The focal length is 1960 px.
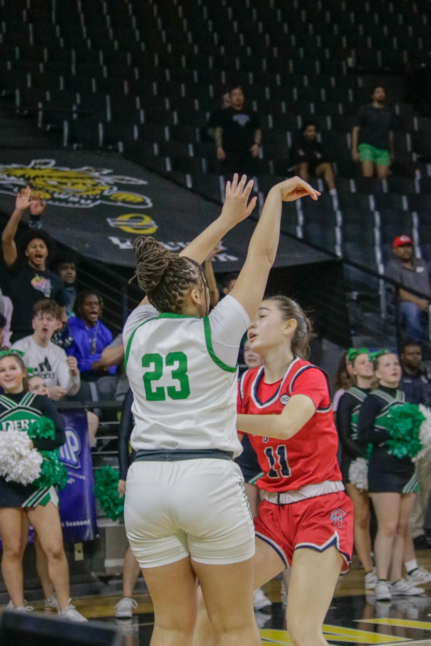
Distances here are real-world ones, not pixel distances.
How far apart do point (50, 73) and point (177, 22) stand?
5.92 metres

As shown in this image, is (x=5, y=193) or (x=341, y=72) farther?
(x=341, y=72)

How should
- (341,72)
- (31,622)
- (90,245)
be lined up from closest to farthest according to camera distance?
(31,622) → (90,245) → (341,72)

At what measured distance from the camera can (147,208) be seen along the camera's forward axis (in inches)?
916

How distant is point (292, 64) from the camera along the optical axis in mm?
35704

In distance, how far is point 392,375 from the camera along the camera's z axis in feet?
48.4

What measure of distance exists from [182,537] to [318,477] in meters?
1.78

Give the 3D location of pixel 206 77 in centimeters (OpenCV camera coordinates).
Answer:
(-16, -424, 3373)

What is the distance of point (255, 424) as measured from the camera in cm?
669

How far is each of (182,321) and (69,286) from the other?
42.3 ft

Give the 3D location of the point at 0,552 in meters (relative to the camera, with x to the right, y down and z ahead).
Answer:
(-1.54, 1.64, 14.00)

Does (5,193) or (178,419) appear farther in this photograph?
(5,193)

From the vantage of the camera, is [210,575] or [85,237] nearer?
[210,575]

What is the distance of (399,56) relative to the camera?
37.4 m

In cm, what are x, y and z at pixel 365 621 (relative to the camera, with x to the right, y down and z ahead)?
(95, 190, 1247)

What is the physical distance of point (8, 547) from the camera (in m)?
12.5

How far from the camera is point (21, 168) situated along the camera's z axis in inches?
965

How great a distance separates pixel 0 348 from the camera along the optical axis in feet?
50.5

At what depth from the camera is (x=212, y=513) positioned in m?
5.73

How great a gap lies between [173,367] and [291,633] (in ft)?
4.64

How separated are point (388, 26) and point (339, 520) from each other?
32.5 metres

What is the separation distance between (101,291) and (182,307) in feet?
51.3

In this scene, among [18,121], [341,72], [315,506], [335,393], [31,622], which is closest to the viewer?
[31,622]
